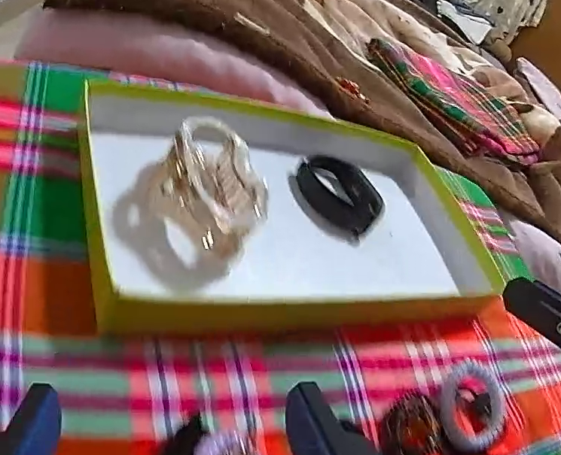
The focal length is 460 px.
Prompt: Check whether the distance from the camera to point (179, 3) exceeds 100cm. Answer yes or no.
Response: No

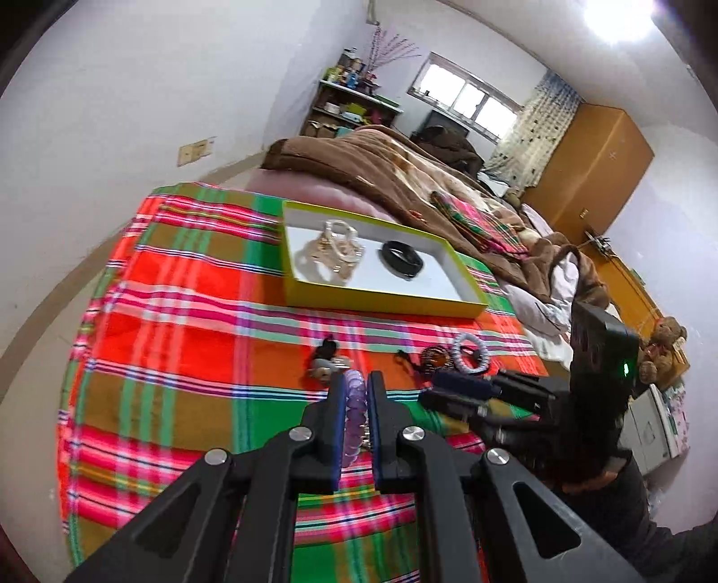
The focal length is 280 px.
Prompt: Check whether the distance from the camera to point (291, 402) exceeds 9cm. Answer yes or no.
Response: Yes

